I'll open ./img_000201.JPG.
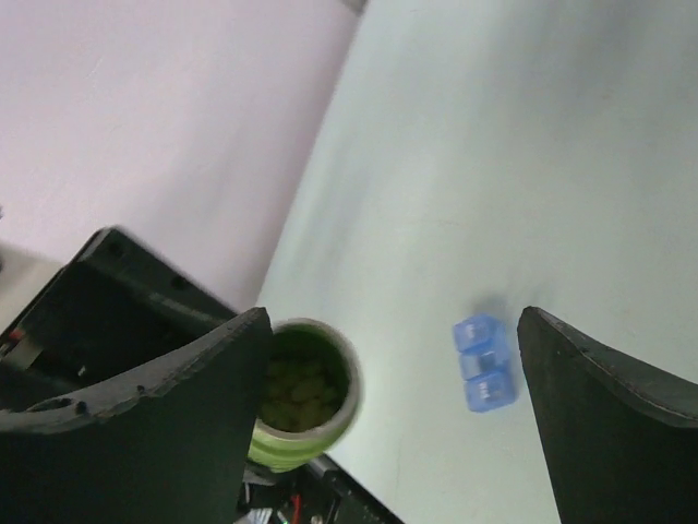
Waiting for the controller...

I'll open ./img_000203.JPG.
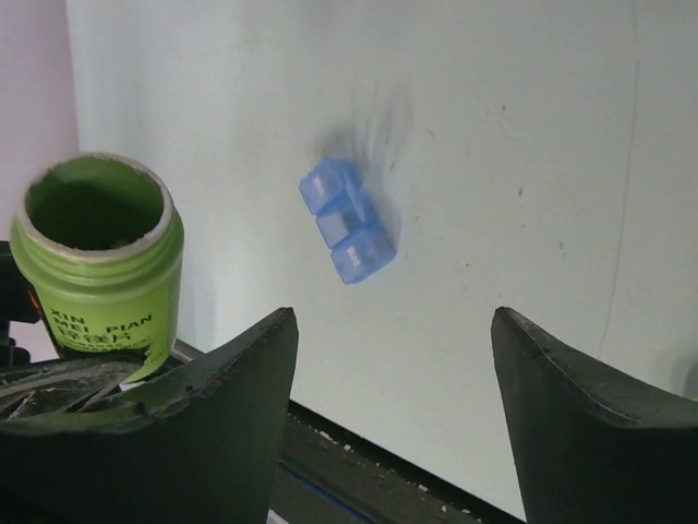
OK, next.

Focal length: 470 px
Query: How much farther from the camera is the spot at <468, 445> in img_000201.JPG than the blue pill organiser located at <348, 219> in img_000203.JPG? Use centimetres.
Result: 9.6 centimetres.
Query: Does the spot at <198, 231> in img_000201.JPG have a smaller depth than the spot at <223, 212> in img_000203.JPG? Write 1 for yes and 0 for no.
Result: 0
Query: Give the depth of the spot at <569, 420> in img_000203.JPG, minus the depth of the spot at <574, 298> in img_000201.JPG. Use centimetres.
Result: -31.0 centimetres.
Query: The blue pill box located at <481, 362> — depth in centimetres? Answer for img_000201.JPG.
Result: Roughly 42.4 centimetres.
